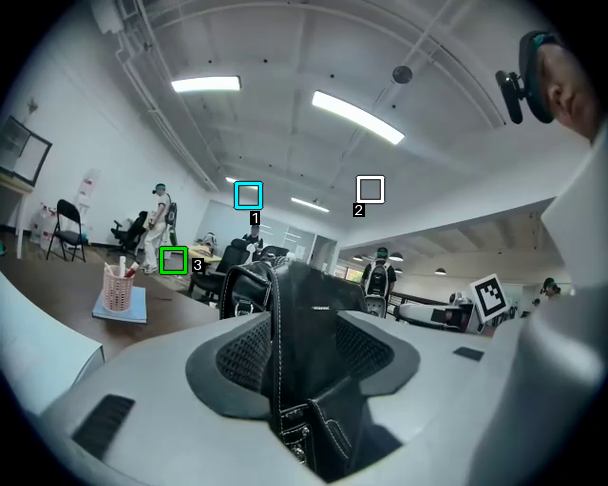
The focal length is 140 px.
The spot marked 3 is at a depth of 3.12 m.
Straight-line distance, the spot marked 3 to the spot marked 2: 6.10 m.
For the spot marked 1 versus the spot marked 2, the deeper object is the spot marked 1.
